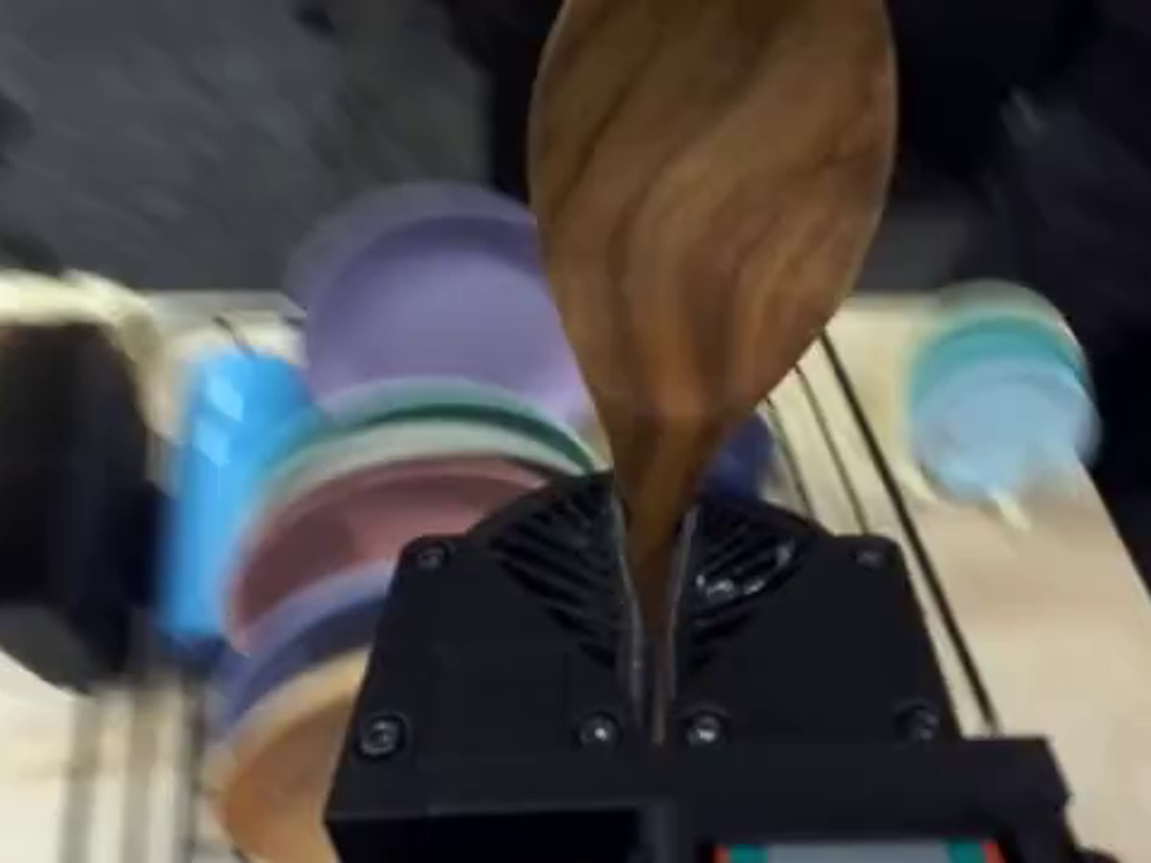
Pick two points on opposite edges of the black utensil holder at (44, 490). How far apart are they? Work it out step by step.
Physical size ≈ 15.6 cm
Opposite edges: (21, 664), (103, 331)
Size in the image = √((103 - 21)² + (664 - 331)²) = 343 px
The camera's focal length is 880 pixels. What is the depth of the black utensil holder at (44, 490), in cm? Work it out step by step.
Distance from the camera = focal length × physical size / size in the image = 880 × 15.6 / 343 = 40.0 cm
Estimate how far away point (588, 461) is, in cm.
41.1
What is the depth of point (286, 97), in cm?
204.9
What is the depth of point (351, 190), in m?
1.92
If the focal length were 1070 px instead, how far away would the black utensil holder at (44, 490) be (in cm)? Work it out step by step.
Distance from the camera = focal length × physical size / size in the image = 1070 × 15.6 / 343 = 48.7 cm
